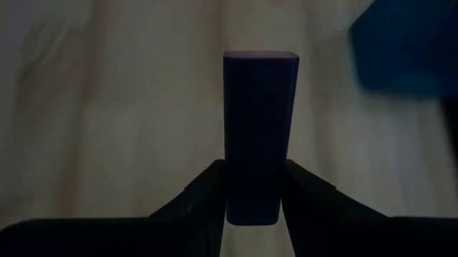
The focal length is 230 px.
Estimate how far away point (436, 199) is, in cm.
33.8
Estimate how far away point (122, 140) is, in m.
0.207
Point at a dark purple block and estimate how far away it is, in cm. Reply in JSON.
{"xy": [260, 71], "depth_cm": 7.8}
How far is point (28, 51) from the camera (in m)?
0.195
